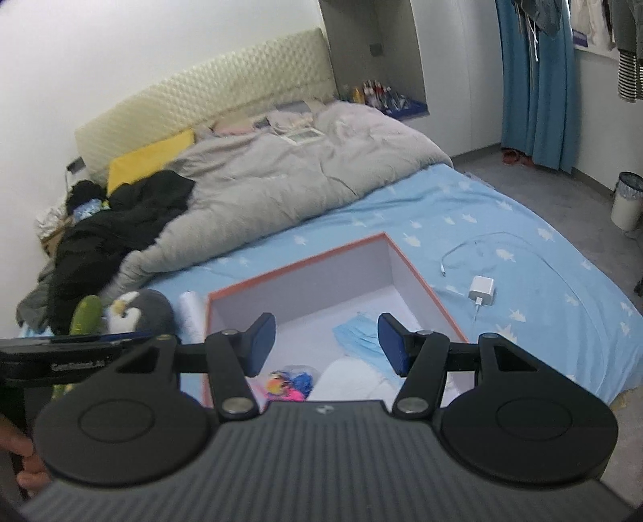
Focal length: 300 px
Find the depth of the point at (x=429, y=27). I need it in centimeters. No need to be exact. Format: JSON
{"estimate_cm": 129}

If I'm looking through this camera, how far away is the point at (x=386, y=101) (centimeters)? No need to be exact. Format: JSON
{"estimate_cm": 169}

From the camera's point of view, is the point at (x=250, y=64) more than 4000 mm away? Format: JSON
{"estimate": false}

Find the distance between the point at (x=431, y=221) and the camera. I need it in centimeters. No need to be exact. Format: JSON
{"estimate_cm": 64}

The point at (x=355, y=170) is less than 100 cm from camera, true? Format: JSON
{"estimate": true}

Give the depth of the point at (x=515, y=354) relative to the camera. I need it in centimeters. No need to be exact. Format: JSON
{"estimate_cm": 7}

